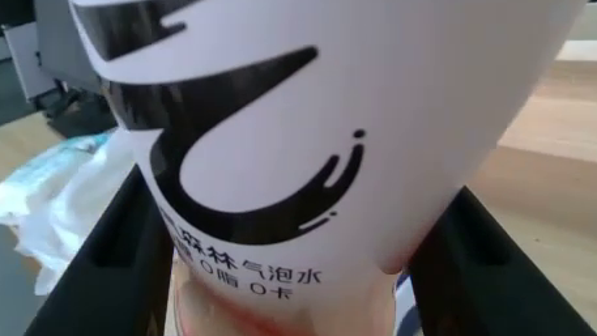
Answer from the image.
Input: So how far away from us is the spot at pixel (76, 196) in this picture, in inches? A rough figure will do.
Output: It's 20 in away.
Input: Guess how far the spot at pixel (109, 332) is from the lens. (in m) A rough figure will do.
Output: About 0.07 m.
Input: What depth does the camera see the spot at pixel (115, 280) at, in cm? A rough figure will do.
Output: Maybe 8 cm.
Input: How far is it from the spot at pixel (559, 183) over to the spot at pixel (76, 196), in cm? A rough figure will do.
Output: roughly 56 cm
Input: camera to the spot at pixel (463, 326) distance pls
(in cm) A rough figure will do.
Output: Close to 8 cm.
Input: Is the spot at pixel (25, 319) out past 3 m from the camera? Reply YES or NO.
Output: NO.
